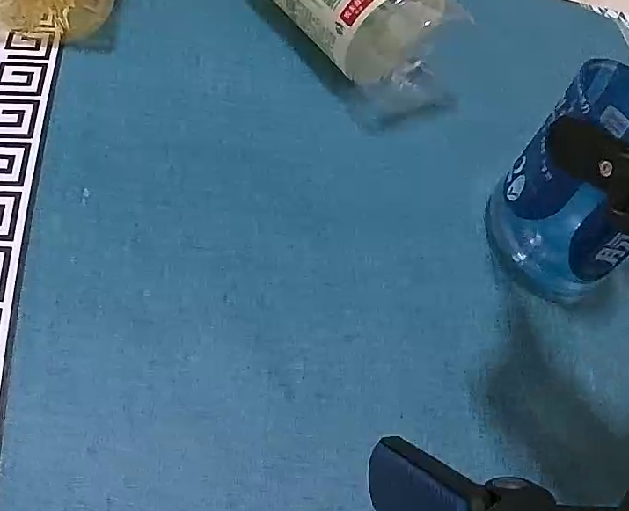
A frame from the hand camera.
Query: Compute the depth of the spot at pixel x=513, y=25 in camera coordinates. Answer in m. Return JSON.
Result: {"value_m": 0.402}
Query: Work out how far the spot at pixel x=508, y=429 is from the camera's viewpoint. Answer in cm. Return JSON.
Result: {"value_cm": 23.8}
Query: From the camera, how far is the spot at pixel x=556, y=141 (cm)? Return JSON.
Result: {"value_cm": 20.6}
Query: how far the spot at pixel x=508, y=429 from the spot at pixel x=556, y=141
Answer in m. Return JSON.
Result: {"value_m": 0.107}
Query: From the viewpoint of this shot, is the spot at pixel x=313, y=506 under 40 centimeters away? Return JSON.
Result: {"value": true}
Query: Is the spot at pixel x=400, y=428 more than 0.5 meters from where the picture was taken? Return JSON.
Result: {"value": false}
